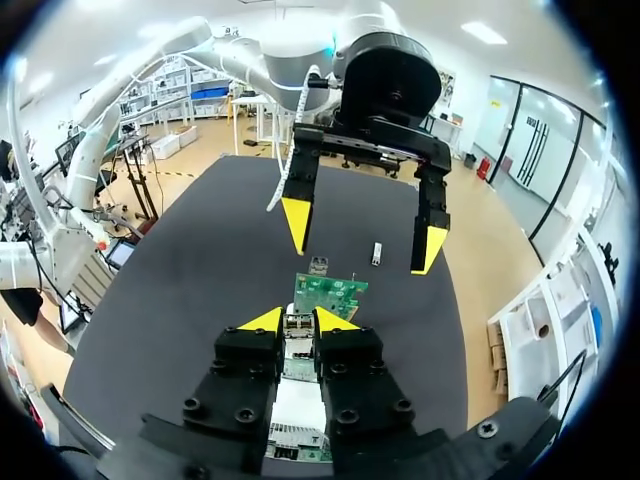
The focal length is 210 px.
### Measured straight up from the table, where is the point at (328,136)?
It's 25.1 cm up.

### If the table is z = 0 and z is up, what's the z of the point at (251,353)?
It's 20.6 cm up.

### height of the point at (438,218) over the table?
Its height is 22.3 cm.

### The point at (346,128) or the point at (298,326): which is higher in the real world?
The point at (346,128) is higher.

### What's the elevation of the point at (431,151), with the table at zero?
It's 26.0 cm up.

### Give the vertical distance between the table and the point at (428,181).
Its height is 24.0 cm.

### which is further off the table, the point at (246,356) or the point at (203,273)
The point at (246,356) is higher.

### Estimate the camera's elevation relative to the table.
It's 30.2 cm up.

